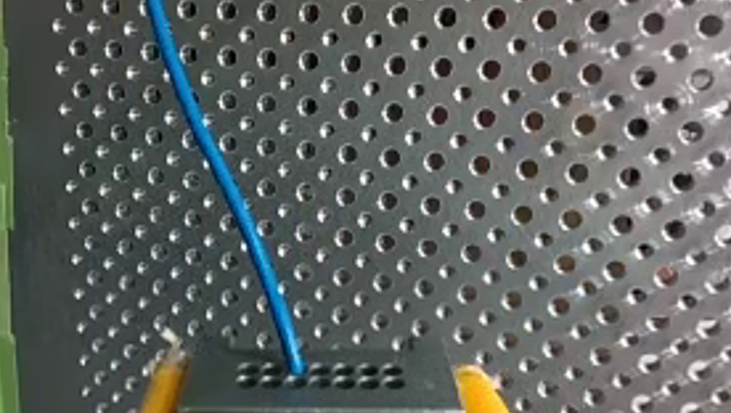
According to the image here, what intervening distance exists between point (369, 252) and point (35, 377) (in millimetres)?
215

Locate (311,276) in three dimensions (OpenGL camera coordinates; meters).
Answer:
(-0.026, -0.033, -0.377)

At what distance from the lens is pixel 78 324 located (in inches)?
16.56

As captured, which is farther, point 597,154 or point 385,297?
point 385,297

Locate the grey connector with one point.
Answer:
(321, 390)

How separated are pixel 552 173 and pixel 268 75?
0.131 m

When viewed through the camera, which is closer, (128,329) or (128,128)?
(128,128)

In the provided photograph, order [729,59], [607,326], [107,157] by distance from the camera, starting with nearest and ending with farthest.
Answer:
1. [729,59]
2. [607,326]
3. [107,157]

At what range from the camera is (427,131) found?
1.142ft

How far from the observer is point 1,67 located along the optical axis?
1.308 ft

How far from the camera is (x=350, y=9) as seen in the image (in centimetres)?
34.9

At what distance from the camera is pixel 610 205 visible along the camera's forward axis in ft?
1.097

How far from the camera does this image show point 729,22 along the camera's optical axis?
31.1cm

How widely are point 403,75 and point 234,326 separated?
5.92 inches

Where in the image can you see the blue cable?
[210,154]

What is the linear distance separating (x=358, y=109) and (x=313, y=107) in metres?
0.024

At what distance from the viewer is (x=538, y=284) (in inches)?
13.84

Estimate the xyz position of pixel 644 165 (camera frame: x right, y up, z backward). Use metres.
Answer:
(0.110, 0.016, -0.328)

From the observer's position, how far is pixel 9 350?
0.437 m
